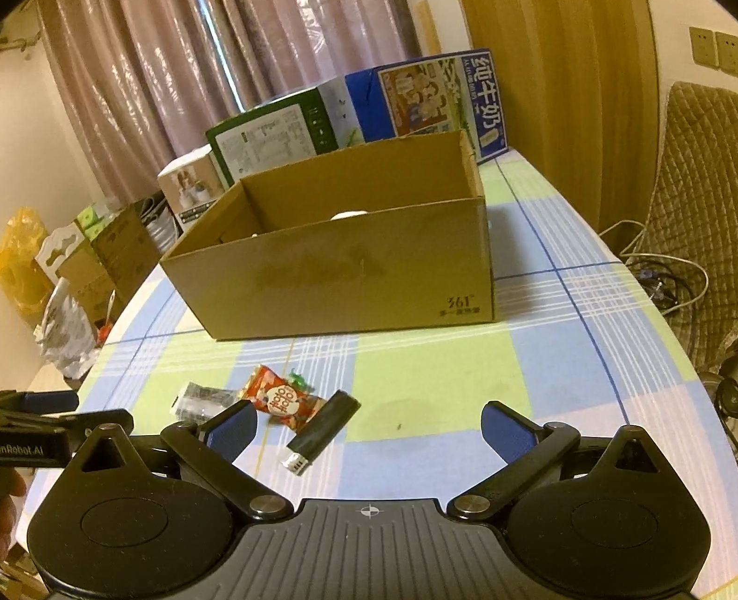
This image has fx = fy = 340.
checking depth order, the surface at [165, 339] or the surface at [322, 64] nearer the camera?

The surface at [165, 339]

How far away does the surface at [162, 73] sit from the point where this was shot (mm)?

About 1178 mm

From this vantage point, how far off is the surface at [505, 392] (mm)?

About 258 mm

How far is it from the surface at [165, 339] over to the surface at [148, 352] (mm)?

About 36 mm

